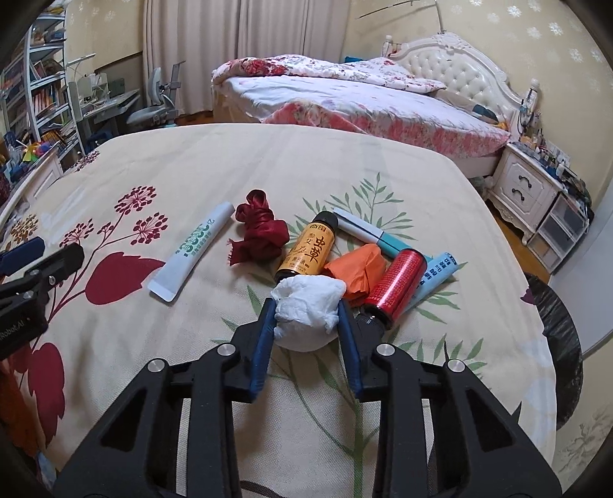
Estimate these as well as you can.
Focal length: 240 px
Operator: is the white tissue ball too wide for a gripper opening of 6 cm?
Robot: Nope
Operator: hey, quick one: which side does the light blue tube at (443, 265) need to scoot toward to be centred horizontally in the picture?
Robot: left
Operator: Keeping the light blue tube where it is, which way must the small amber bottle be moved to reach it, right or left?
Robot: right
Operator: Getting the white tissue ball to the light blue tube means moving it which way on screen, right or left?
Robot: right
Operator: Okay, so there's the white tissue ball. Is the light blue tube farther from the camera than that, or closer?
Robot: farther
